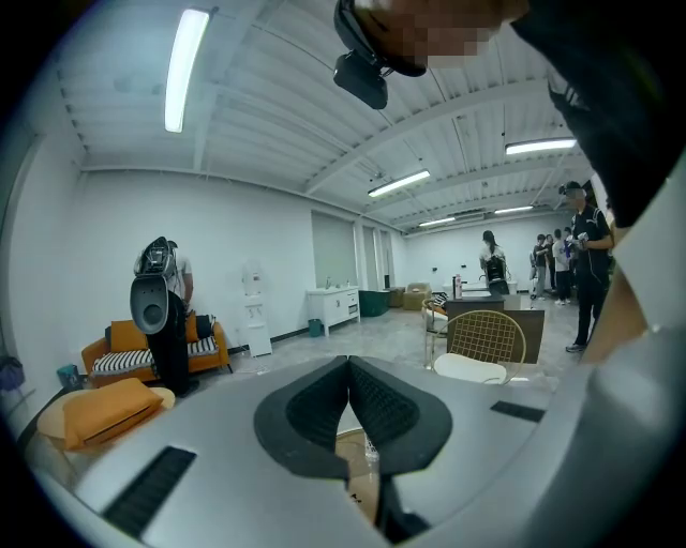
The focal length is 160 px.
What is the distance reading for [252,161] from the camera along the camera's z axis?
201.8cm

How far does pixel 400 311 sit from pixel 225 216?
12.894 feet

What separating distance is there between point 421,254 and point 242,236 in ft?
16.76

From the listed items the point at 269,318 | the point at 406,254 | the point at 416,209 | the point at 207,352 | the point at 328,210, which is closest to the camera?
the point at 207,352

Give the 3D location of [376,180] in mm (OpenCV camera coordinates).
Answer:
(592, -1985, 3056)

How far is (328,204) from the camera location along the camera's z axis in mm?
3515

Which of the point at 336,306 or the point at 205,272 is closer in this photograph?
the point at 205,272

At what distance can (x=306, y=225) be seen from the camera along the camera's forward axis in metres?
3.08

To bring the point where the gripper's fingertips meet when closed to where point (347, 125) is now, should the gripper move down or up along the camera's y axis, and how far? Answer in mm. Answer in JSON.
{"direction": "up", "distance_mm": 1985}

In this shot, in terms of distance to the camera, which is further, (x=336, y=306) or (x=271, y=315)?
(x=336, y=306)

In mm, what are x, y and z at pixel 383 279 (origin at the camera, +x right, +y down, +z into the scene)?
(1050, 132, 4787)

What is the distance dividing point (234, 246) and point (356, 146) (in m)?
2.38

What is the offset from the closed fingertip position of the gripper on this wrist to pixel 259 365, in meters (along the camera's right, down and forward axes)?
(-1.073, 1.037, 1.559)

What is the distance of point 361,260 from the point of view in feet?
13.72

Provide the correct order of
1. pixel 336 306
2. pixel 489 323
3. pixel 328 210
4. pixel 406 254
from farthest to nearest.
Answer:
pixel 406 254, pixel 328 210, pixel 336 306, pixel 489 323

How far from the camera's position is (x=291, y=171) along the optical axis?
8.277 ft

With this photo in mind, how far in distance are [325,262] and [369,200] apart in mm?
2049

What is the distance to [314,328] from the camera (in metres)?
2.74

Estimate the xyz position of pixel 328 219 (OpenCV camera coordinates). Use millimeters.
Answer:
(-446, -1266, 3547)

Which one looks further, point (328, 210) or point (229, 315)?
point (328, 210)

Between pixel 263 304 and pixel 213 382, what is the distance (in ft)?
3.80

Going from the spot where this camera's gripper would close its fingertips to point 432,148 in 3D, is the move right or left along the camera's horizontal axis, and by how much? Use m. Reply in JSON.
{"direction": "right", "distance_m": 1.348}

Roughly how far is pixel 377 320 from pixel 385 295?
32.50 inches

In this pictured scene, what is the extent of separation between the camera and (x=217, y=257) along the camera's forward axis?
6.357 ft

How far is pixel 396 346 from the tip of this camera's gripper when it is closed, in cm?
226.4

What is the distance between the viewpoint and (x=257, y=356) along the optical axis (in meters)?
1.88

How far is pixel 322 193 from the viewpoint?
3.22 metres
